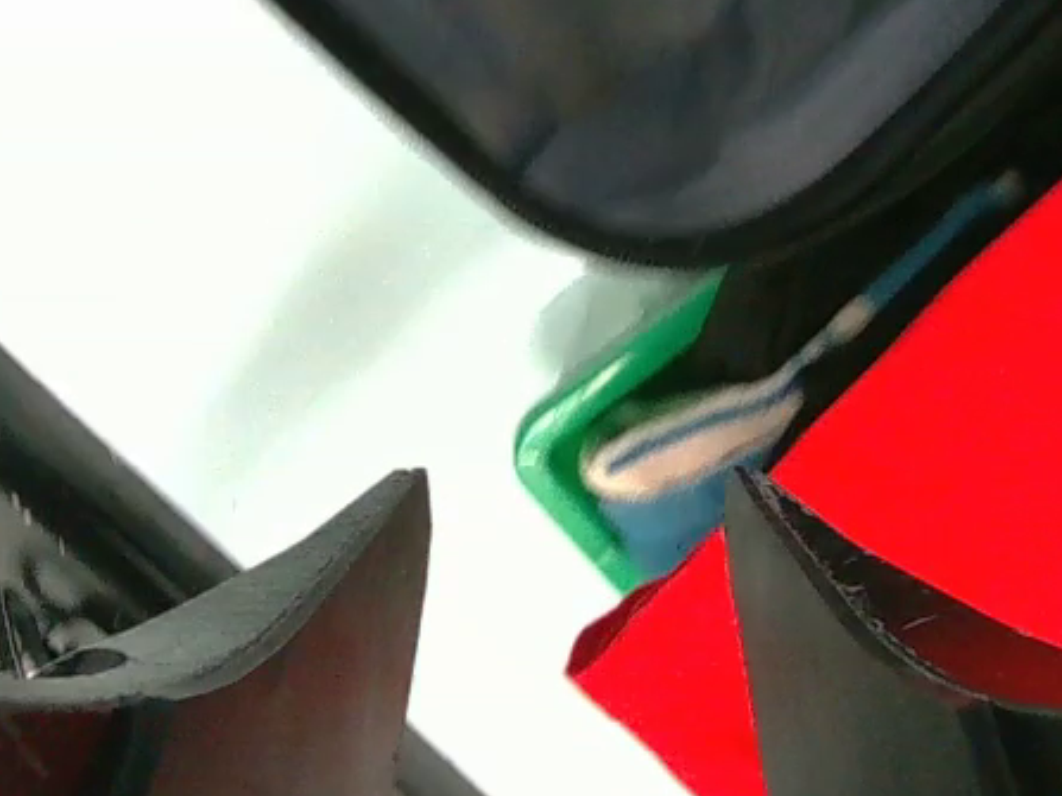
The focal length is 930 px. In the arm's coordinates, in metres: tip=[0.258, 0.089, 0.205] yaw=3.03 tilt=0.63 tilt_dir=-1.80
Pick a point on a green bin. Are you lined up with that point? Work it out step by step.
Green bin: pixel (585, 455)
Going straight down, the gripper lands at: (539, 291)
Error right in the picture ≈ 0.010 m
Error up in the picture ≈ -0.038 m
Picture right, in the arm's axes = (cos(yaw), sin(yaw)) = (cos(3.03), sin(3.03)) = (-0.994, 0.111)
Picture up, in the arm's axes = (-sin(yaw), cos(yaw)) = (-0.111, -0.994)
Move = error right * picture right + error up * picture up = 0.010 * (-0.994, 0.111) + (-0.038) * (-0.111, -0.994) = (-0.006, 0.039) m
Target = tip + move = (0.258, 0.089) + (-0.006, 0.039) = (0.252, 0.128) m
Distance to move = sqrt((-0.006)^2 + 0.039^2) = 0.039 m
Lined up (within 0.02 m)? 0.039 >= 0.02, so no
